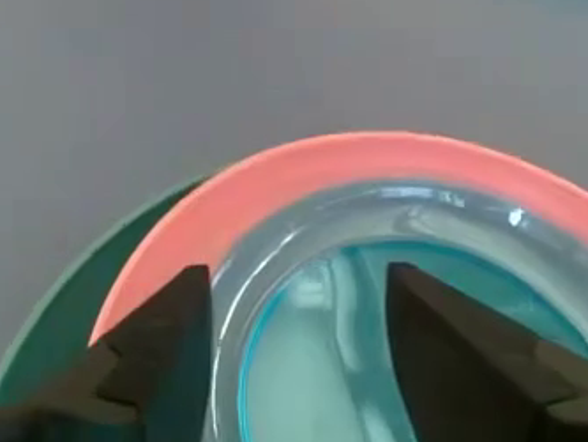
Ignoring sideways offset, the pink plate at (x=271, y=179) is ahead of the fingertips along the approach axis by 87 millimeters.
